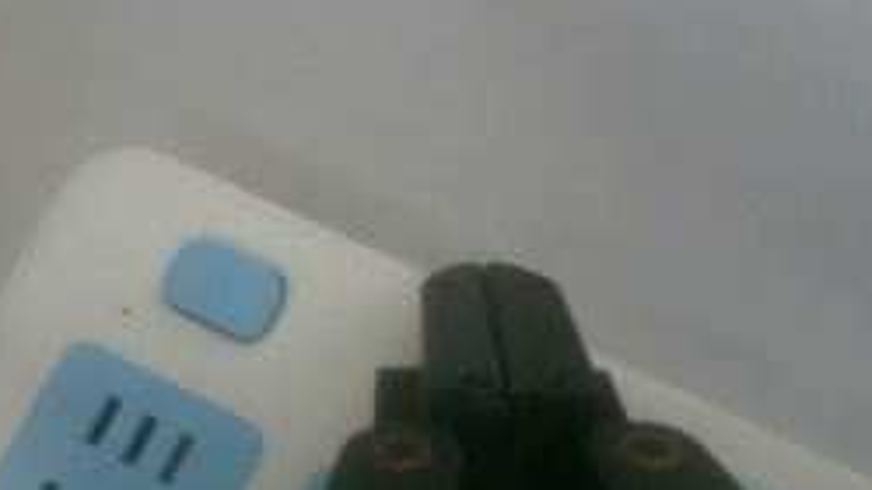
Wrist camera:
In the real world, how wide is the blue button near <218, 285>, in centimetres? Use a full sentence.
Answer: The width of the blue button near <218, 285> is 1.2 centimetres.
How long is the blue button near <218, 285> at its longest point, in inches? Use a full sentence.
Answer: The true length of the blue button near <218, 285>, not its pixel size, is 0.7 inches.
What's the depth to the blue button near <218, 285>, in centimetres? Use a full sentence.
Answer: The camera is separated from the blue button near <218, 285> by 11.5 centimetres.
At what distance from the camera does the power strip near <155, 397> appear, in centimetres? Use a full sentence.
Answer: The power strip near <155, 397> is at a depth of 11.2 centimetres.
